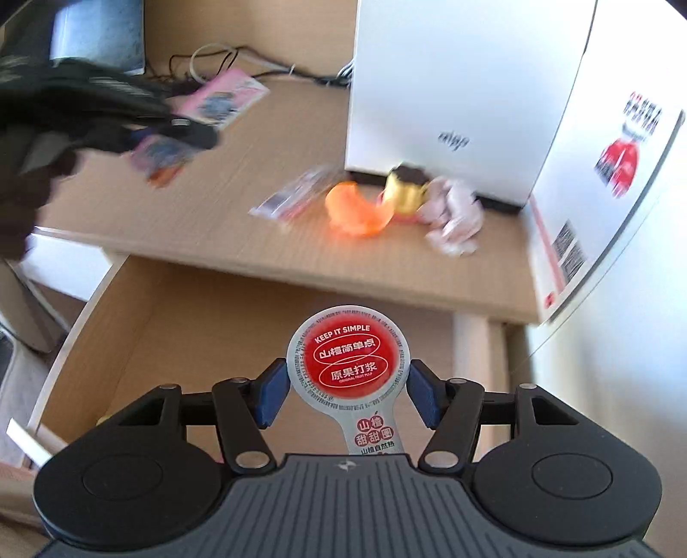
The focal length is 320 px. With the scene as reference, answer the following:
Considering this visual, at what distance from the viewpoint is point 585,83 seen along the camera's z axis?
174 mm

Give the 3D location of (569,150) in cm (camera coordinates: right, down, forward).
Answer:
(20.6, -13.6, 22.9)

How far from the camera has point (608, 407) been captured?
0.181 metres

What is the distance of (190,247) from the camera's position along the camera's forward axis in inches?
9.84

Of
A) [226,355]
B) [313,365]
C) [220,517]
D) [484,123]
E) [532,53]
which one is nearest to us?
[220,517]

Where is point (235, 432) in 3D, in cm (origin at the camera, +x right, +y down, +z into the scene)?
(-2.6, 3.1, 6.5)

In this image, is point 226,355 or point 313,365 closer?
point 313,365

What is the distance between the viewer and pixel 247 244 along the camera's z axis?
0.836ft

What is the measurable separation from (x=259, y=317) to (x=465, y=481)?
1.067ft

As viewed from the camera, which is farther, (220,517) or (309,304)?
(309,304)

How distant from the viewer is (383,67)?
0.230m

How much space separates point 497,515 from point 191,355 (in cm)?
33.8

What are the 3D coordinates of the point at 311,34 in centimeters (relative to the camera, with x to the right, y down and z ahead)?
(-7.8, -53.3, 49.7)

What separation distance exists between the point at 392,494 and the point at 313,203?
0.897ft

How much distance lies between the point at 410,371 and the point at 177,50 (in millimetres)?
872

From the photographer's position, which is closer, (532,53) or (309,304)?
(532,53)

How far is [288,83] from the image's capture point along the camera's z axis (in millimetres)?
551

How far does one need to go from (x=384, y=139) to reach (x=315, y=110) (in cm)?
22.7

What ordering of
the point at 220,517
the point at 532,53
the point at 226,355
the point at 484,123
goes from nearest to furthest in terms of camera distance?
the point at 220,517 → the point at 532,53 → the point at 484,123 → the point at 226,355

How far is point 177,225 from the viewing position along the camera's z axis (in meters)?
0.265

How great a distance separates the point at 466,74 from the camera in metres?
0.210

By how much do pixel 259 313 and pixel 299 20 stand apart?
594mm

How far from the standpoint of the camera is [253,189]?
30.2cm
